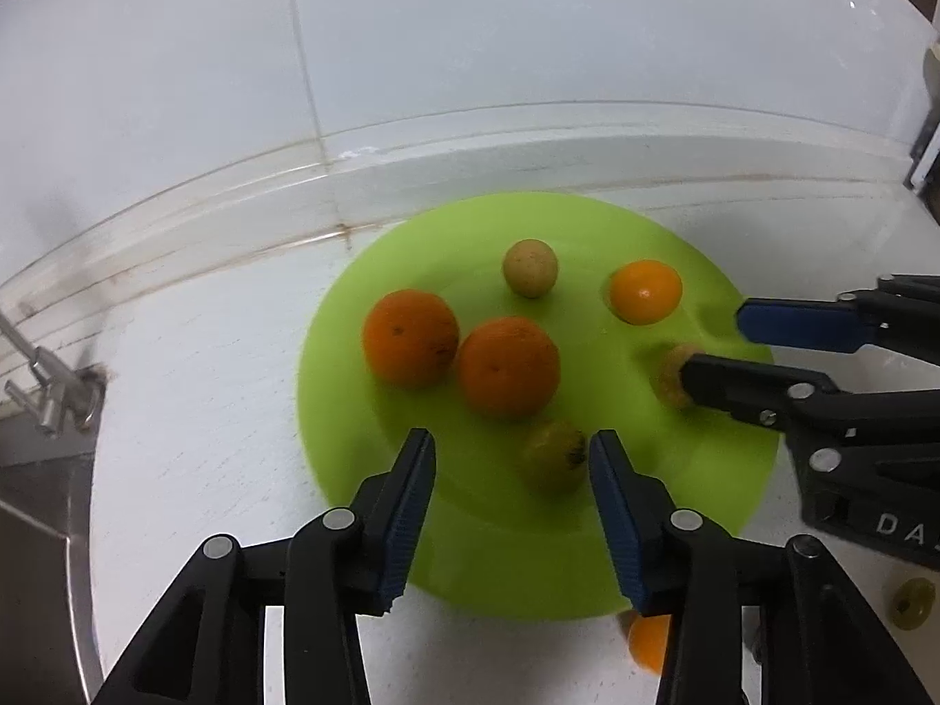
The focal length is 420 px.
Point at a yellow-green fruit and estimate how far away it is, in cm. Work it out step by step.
Location: (530, 267)
Opposite edges: (530, 238), (530, 298)
Span in pixels = 298 - 238 = 60 px
Real span ≈ 2.9 cm
Distance from the camera = focal length * real span / span in pixels = 420 * 2.9 / 60 = 20.3 cm
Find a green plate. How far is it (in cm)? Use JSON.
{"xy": [507, 550], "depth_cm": 13.3}
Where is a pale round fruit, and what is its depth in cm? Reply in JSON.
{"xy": [668, 380], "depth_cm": 16.4}
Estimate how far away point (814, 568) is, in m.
0.056
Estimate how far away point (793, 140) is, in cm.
28.7
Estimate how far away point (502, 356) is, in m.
0.152
